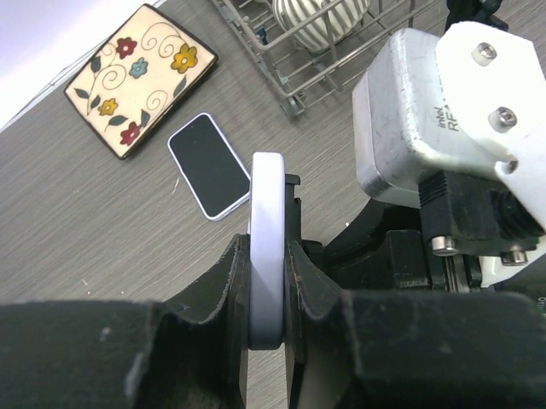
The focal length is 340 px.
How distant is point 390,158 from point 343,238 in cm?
11.1

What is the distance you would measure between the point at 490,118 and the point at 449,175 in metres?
0.016

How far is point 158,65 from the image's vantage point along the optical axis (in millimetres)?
523

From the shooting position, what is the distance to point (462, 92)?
7.5cm

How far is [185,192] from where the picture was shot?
453 millimetres

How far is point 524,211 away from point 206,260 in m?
0.378

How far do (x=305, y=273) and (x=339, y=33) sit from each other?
0.324 metres

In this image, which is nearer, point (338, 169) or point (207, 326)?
point (207, 326)

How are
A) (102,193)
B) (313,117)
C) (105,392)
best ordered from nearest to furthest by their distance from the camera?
(105,392) < (313,117) < (102,193)

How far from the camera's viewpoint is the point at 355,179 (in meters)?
0.390

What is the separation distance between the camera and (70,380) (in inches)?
1.16

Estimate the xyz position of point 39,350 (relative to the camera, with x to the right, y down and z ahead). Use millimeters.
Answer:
(-22, 13, 31)

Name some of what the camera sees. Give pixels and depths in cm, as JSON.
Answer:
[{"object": "phone", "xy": [266, 230], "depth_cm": 12.2}]

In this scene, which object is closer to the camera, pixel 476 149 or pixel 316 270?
pixel 476 149

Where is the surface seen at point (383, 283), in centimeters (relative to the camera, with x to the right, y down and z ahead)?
(4.6, 3.2, 13.9)

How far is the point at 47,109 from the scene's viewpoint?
1.931 ft

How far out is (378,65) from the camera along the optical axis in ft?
0.291

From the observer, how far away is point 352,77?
0.386m
